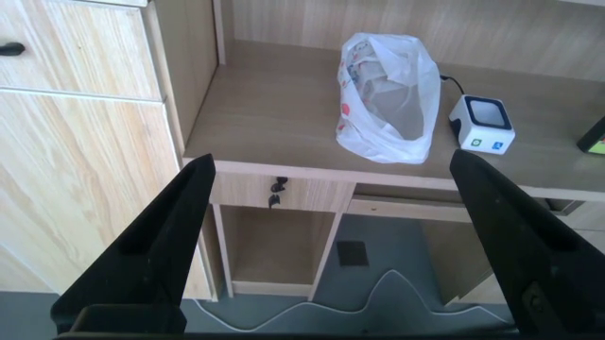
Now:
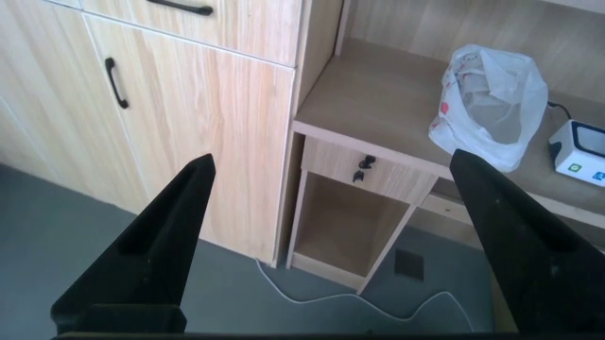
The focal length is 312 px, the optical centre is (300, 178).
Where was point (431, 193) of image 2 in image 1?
[353, 197]
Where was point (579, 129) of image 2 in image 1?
[473, 104]
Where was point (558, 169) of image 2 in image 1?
[462, 146]
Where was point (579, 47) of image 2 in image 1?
[455, 19]
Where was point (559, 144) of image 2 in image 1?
[458, 121]
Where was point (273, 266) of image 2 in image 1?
[215, 300]
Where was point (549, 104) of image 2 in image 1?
[442, 78]
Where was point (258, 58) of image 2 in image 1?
[112, 97]
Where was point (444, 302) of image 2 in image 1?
[392, 281]
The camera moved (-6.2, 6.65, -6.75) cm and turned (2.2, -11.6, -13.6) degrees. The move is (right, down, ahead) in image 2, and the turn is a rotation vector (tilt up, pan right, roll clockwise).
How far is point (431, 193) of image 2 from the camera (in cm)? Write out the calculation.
Same point in image 1: (353, 197)
Lens distortion: small
Without the rotation = (353, 197) rotated by (-2.2, 11.6, 13.6) degrees = (413, 231)
Shift in y = 231 − 193 = 38 px
Pixels from centre = 231 − 178 = 53 px
Depth = (focal length × move down − pixels from centre × move ahead) / shift = (312 × 6.65 − 53 × (-6.75)) / 38 = (2074.8 − (-357.75)) / 38 = 2432.55 / 38 = 64.0 cm
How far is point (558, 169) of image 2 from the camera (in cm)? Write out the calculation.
Same point in image 1: (462, 146)
Lens distortion: small
Without the rotation = (462, 146) rotated by (-2.2, 11.6, 13.6) degrees = (554, 207)
Shift in y = 207 − 169 = 38 px
Pixels from centre = 207 − 178 = 29 px
Depth = (focal length × move down − pixels from centre × move ahead) / shift = (312 × 6.65 − 29 × (-6.75)) / 38 = (2074.8 − (-195.75)) / 38 = 2270.55 / 38 = 59.8 cm
